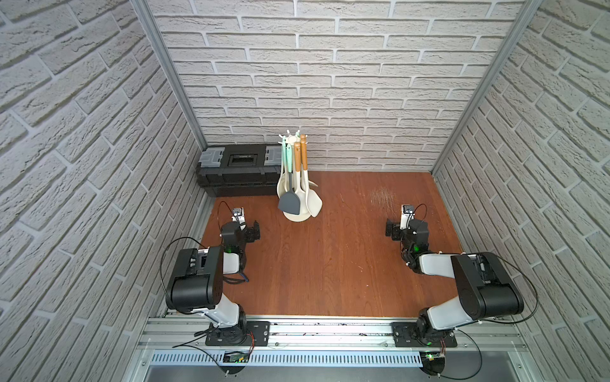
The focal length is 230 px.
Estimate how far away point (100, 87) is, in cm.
58.0
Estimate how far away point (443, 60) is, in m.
0.845
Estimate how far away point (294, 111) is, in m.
1.005
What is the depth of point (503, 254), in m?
0.814
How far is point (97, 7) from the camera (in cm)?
57.5
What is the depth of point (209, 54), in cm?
83.2
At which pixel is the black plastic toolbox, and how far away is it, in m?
(222, 170), 0.985 m
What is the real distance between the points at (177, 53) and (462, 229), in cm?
136.1
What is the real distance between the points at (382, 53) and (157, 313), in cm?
123.5
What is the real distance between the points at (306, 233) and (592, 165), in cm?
85.9
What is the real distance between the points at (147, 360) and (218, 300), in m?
0.484
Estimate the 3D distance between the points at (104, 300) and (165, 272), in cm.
25.6
